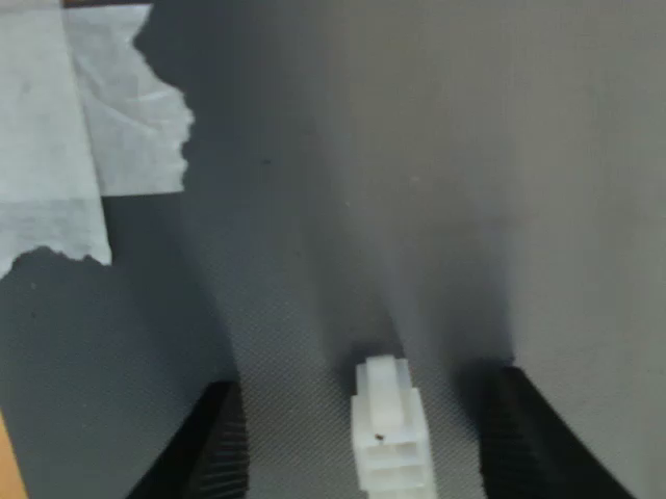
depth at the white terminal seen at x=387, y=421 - 3.9 in
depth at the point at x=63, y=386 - 4.8 in
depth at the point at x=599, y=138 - 4.1 in
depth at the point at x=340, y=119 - 4.1 in
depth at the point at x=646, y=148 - 4.2 in
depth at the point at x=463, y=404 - 4.8 in
